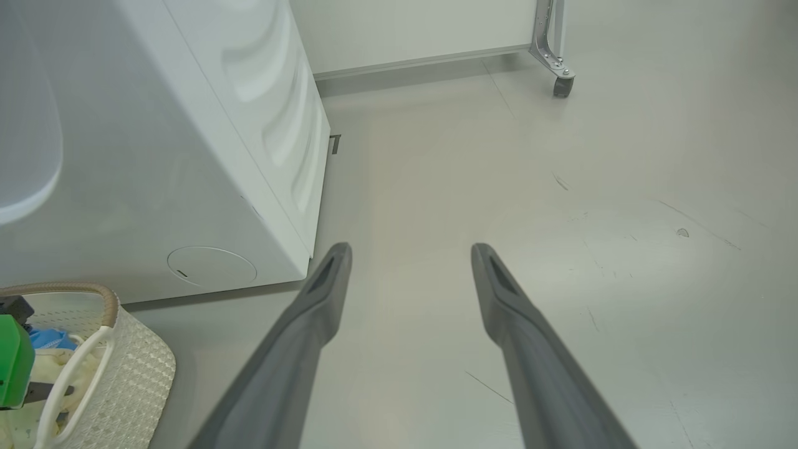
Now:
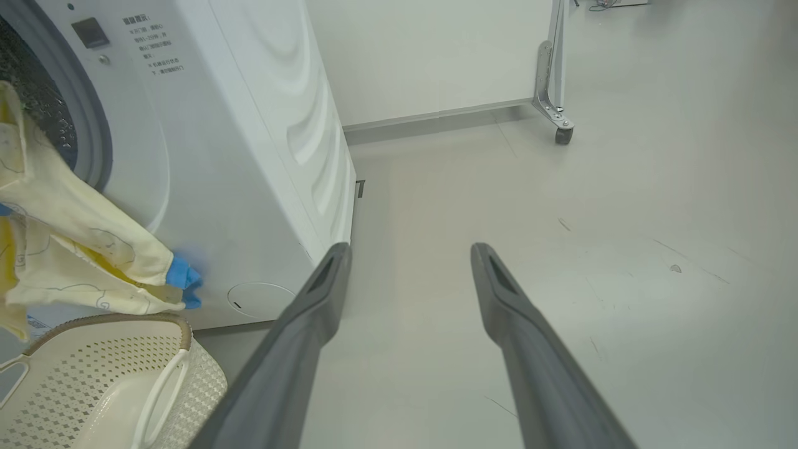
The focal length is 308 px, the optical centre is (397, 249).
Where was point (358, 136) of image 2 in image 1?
[333, 86]
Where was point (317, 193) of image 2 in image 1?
[272, 140]
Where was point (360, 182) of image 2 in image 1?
[335, 137]
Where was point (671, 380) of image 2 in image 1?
[675, 356]
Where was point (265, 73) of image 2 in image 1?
out of view
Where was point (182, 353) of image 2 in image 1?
[104, 330]
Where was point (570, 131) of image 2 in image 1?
[570, 81]
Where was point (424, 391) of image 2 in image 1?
[397, 369]
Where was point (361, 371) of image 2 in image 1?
[327, 348]
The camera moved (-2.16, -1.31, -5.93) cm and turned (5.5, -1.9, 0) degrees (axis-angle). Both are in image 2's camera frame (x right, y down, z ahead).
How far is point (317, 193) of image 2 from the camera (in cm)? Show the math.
In image 1: (272, 140)
Lens distortion: small
With the camera's turn undone = (272, 140) rotated by (-5.5, 1.9, 0) degrees = (287, 173)
Disparity in x = 287 - 317 = -30 px
Pixels from centre = 287 - 397 = -110 px
Depth = (focal length × move right - pixels from centre × move ahead) / disparity = (308 × (-2.16) - (-110) × (-5.93)) / (-30) = (-665.28 - 652.3) / (-30) = -1317.58 / (-30) = 43.9 cm
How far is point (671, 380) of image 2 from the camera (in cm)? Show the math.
In image 1: (675, 356)
Lens distortion: too large to triangulate
Depth ≈ 33.9 cm
